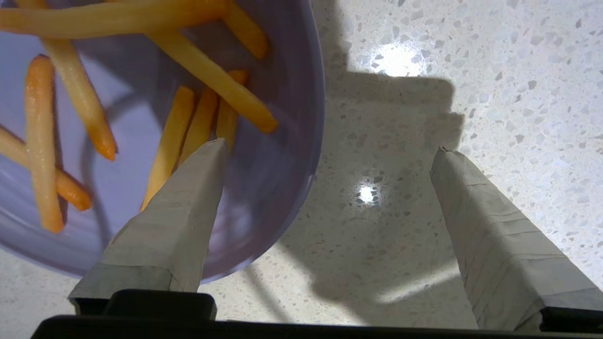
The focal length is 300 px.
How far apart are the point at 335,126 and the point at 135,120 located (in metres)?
0.096

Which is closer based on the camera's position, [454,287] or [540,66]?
[540,66]

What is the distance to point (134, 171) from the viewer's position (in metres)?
0.156

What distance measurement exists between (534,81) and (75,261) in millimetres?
230

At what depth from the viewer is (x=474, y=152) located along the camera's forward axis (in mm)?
134

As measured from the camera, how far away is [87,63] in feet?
0.440

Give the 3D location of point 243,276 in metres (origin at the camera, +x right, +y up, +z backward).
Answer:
(-0.035, -0.063, -0.178)

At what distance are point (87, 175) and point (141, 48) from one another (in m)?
0.075

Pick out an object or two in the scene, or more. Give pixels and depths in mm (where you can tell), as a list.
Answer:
- fries (207,75): 120 mm
- plate (283,141)

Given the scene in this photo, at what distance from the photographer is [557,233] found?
0.147m

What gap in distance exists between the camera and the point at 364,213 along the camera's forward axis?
0.150m

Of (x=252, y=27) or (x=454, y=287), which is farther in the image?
(x=454, y=287)

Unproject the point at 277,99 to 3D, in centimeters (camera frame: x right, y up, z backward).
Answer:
(-1.1, 3.0, -12.9)

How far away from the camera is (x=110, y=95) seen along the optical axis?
0.140 m

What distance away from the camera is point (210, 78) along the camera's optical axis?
12.0cm

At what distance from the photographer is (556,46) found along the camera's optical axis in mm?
114
